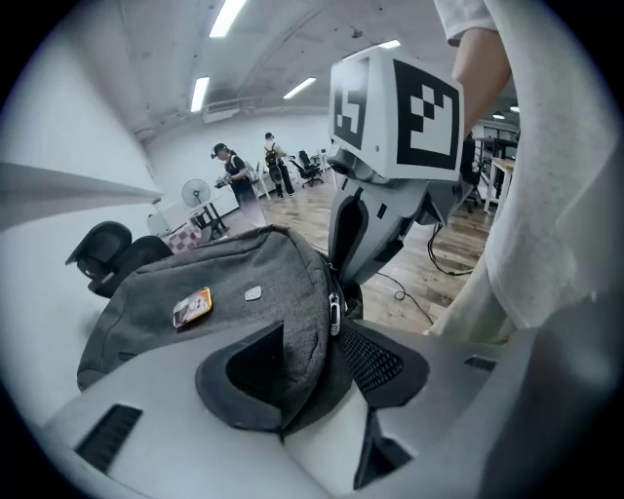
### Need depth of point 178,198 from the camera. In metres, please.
2.97

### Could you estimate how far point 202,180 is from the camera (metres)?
3.12

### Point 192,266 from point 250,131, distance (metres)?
5.36

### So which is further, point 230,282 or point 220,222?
point 220,222

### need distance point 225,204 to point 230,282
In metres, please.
4.58

